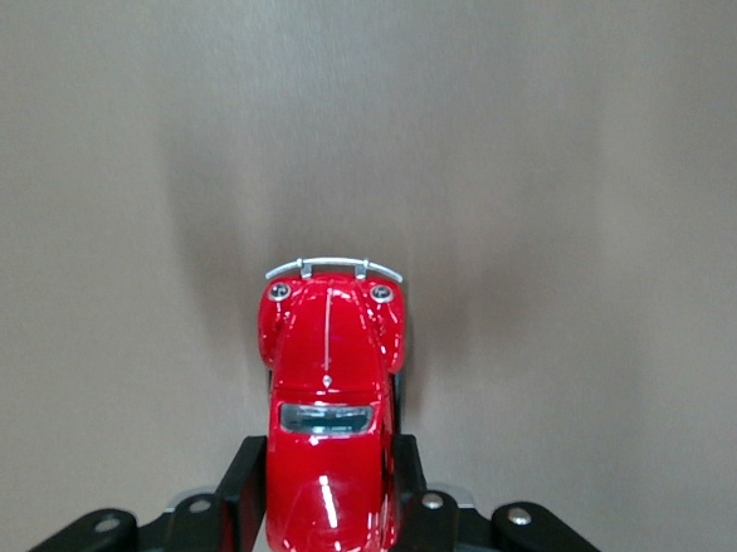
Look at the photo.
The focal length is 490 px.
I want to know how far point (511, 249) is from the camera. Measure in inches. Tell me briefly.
Point (511, 249) sits about 6.3 in away.
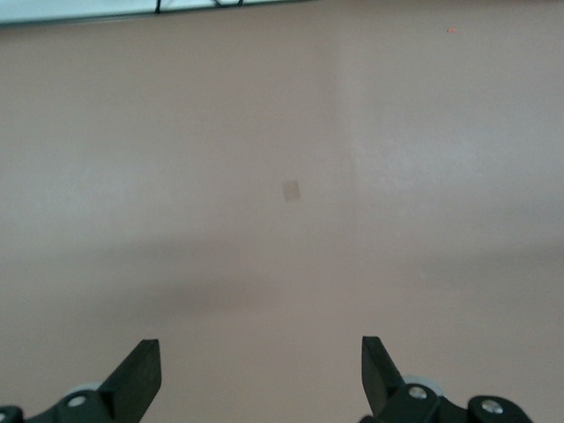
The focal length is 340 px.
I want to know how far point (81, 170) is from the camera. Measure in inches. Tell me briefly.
Point (81, 170) sits about 20.9 in away.
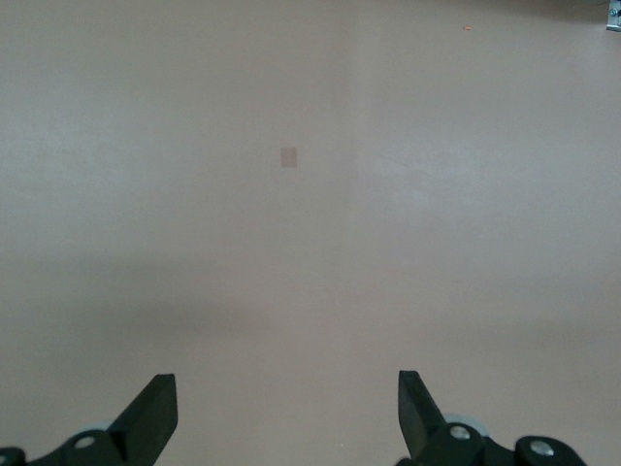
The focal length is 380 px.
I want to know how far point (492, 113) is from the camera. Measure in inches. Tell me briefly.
Point (492, 113) sits about 23.3 in away.
